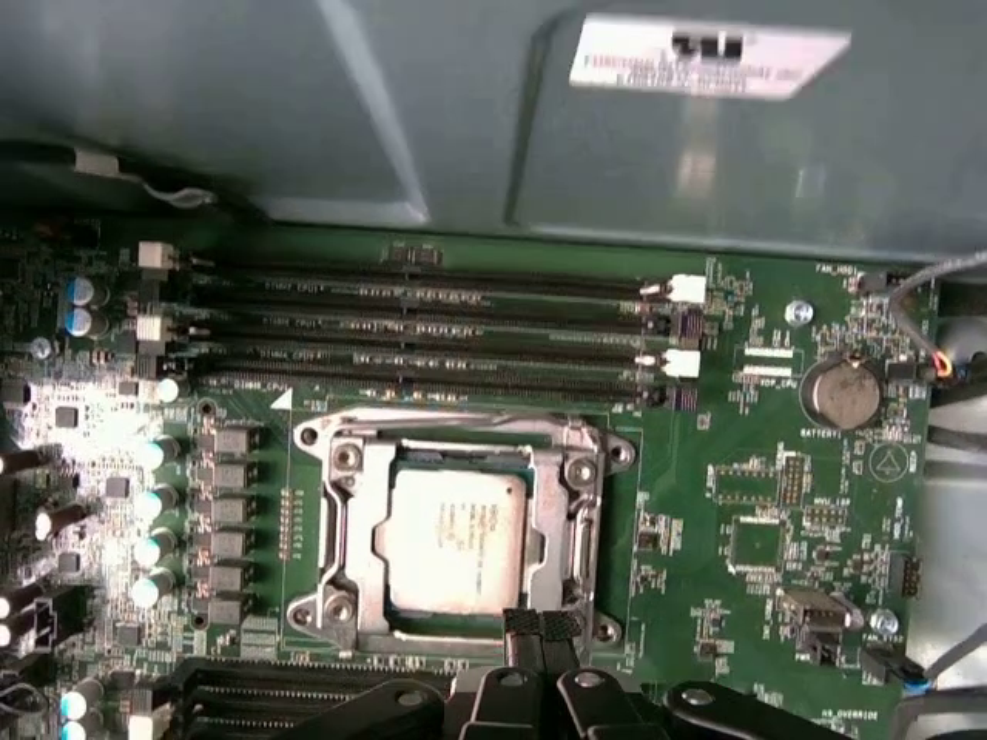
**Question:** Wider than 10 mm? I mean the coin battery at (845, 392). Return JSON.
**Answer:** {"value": true}

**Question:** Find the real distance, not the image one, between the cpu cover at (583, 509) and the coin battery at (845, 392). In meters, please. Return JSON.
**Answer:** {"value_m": 0.086}

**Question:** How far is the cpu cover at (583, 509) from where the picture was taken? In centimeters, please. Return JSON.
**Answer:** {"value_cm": 18.2}

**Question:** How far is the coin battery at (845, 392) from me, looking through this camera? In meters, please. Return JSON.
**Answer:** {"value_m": 0.181}

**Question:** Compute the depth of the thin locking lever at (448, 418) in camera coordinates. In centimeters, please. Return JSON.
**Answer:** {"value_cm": 18.4}

